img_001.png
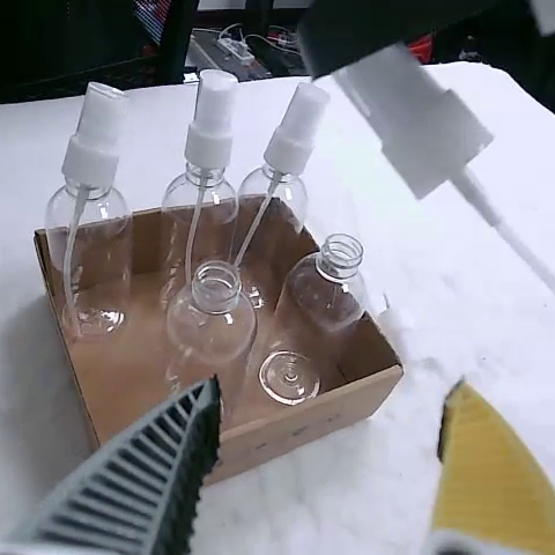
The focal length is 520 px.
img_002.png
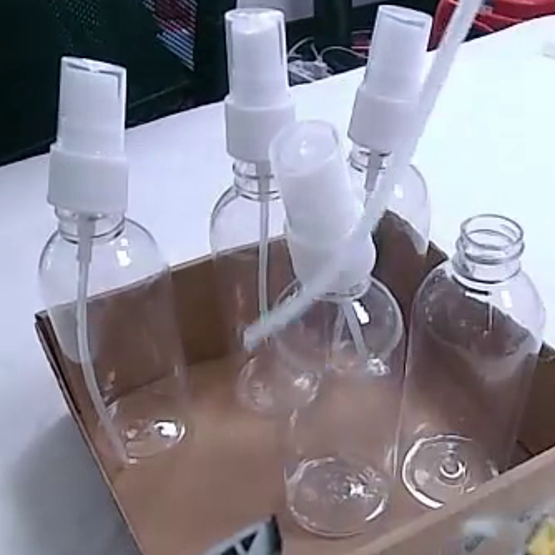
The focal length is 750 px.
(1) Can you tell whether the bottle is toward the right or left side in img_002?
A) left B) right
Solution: A
